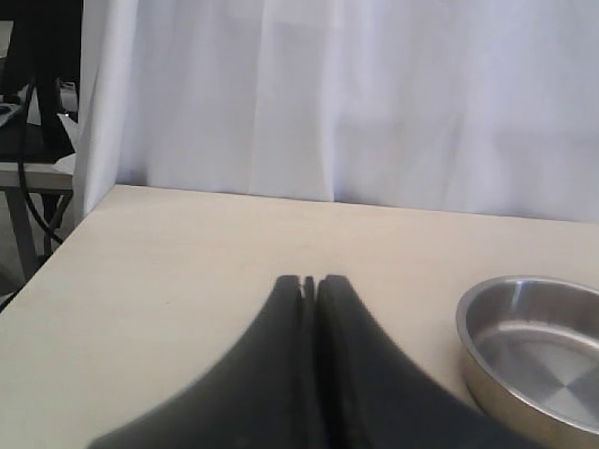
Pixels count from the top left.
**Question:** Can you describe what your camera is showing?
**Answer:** My dark gripper points over a pale tabletop with a shiny metal bowl partly in view on the right, and a white curtain hangs behind the table.

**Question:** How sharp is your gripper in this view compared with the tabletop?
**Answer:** My gripper looks blurry, while the tabletop is clearer.

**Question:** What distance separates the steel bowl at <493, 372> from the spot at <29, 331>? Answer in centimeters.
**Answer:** 35.4

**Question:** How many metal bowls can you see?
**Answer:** I can see one metal bowl.

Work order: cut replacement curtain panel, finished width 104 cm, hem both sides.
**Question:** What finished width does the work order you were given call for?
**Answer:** 104 cm

